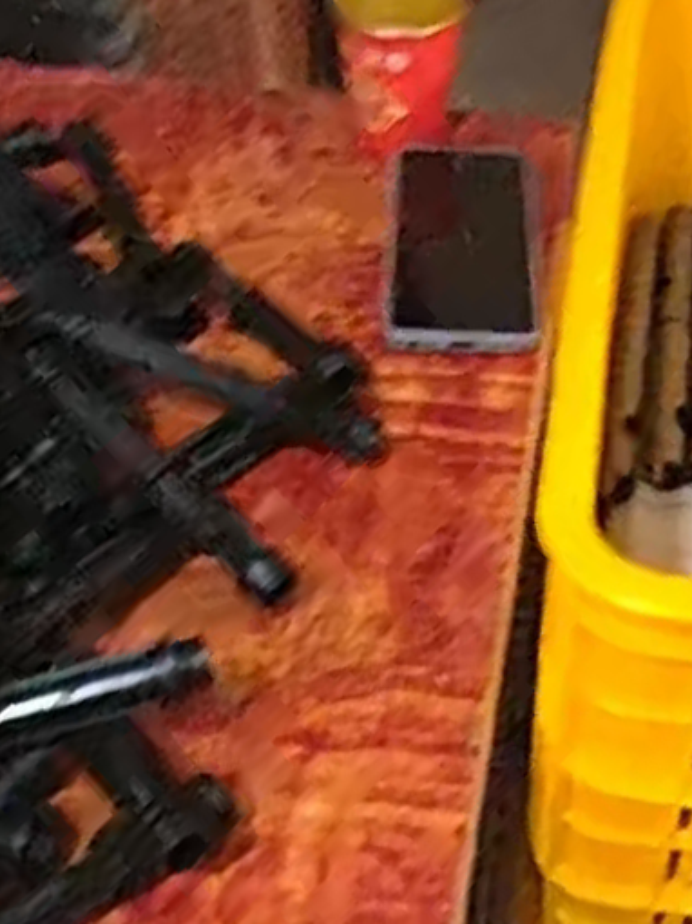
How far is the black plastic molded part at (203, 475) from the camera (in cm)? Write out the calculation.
Edges: (25, 355), (292, 574)
Real size across the view ~ 13.7 cm
Size in pixels = sqrt((292 - 25)**2 + (574 - 355)**2) = 345 px
Focal length ~ 1290 px
Distance = focal length * real size / size in pixels = 1290 * 13.7 / 345 = 51.2 cm
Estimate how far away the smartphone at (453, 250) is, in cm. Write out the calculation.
Edges: (462, 146), (462, 349)
Real size across the view ~ 10.6 cm
Size in pixels = 349 - 146 = 203 px
Distance = focal length * real size / size in pixels = 1290 * 10.6 / 203 = 67.4 cm
